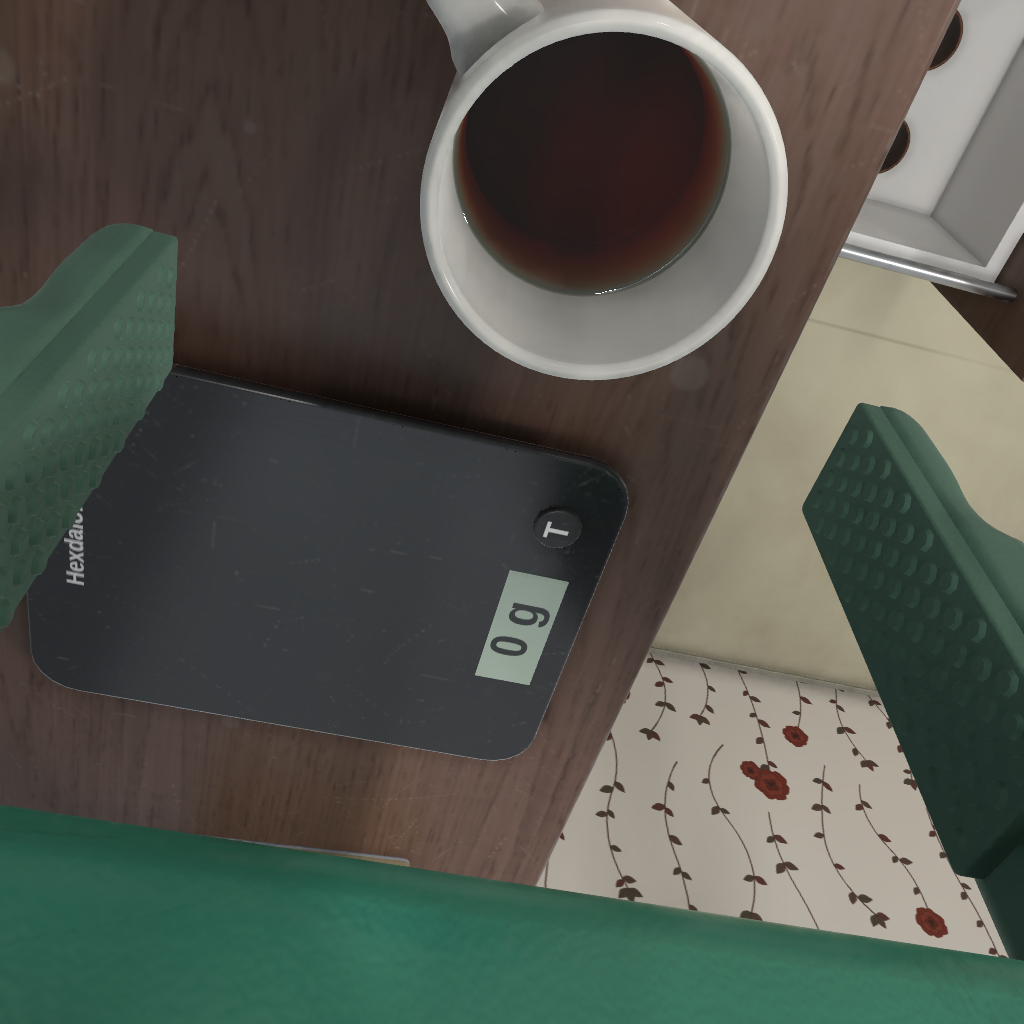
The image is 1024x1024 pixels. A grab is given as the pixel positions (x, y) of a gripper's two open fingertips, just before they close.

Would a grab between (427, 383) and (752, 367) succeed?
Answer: No

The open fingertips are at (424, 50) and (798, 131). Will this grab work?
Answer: Yes

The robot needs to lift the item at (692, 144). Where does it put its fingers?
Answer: [[424, 127], [749, 122]]

